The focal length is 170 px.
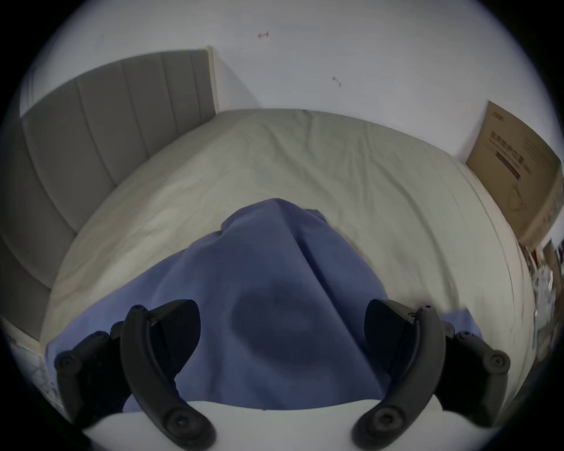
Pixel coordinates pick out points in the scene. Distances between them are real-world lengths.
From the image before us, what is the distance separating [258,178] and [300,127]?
30.2 centimetres

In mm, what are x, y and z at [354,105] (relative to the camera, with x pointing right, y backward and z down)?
(340, -603, -569)

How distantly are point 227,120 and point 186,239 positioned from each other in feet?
1.849

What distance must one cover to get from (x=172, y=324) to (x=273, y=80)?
893 mm

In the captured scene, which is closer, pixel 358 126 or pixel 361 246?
pixel 361 246

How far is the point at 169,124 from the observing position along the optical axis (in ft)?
1.388

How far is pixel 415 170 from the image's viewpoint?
13.14 inches

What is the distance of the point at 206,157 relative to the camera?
0.332 meters

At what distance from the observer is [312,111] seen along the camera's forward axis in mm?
631

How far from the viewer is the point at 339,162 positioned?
0.315m

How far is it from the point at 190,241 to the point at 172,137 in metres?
0.512

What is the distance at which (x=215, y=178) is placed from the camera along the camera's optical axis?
0.275 metres

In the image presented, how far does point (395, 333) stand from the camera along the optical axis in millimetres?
55

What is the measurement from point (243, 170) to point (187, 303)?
25.7 centimetres

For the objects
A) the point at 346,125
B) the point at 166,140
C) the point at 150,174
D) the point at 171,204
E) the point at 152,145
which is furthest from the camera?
the point at 346,125

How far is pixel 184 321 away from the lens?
2.75 inches

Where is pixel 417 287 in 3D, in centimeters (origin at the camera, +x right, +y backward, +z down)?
(16.4, -15.0, 7.4)

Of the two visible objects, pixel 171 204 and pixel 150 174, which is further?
pixel 150 174

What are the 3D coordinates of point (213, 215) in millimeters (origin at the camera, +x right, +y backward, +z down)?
(-94, -218, -14)

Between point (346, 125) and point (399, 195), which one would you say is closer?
point (399, 195)

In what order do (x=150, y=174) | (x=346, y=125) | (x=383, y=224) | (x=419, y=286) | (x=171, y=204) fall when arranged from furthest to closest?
(x=346, y=125), (x=150, y=174), (x=171, y=204), (x=383, y=224), (x=419, y=286)

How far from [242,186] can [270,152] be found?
0.410 feet

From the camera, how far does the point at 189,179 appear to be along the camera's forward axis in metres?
0.278
